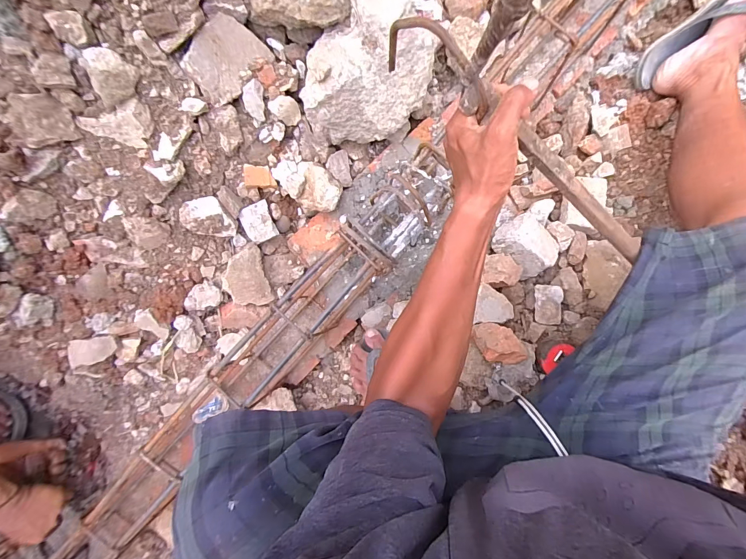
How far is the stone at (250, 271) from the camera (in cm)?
70.3
